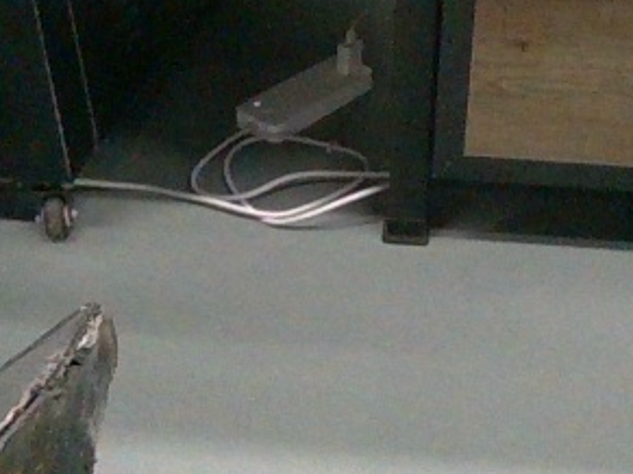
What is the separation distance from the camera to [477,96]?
894 millimetres

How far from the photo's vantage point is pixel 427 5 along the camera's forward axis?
80.0cm

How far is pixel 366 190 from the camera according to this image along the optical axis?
3.299ft

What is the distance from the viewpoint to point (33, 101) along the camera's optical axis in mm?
957

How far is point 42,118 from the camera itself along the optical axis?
3.177 ft

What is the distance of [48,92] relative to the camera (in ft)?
3.112

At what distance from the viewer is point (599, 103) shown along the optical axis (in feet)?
2.891

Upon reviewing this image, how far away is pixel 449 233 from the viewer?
0.970 m

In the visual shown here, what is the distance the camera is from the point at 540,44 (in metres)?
0.849

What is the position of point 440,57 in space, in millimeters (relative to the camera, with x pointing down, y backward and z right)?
(-181, -856, 125)
